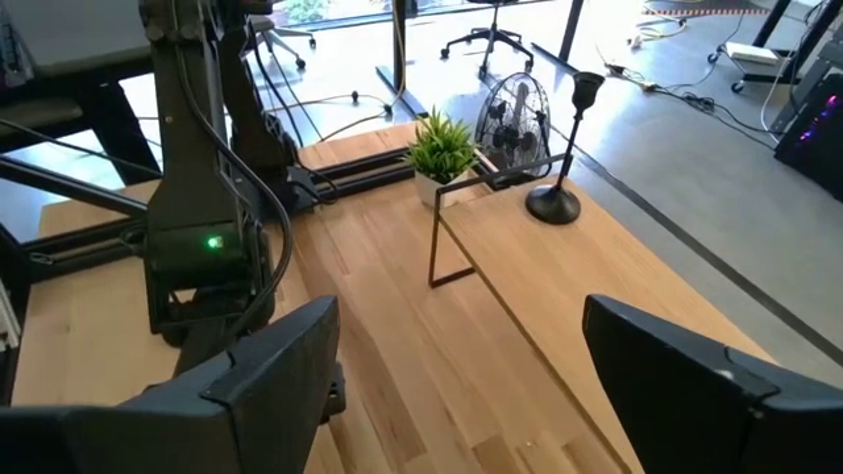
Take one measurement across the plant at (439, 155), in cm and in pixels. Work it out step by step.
Physical size ≈ 10.3 cm
Edges: (428, 177), (458, 121)
Apparent size = sqrt((458 - 428)^2 + (177 - 121)^2) = 64 px
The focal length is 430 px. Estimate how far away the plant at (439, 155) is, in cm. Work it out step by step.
Depth = focal length * physical size / apparent size = 430 * 10.3 / 64 = 69.2 cm
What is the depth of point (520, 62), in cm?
326.8
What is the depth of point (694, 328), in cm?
42.1
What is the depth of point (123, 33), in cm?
88.1
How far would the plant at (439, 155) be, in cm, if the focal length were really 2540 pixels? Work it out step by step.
Depth = focal length * physical size / apparent size = 2540 * 10.3 / 64 = 408.8 cm
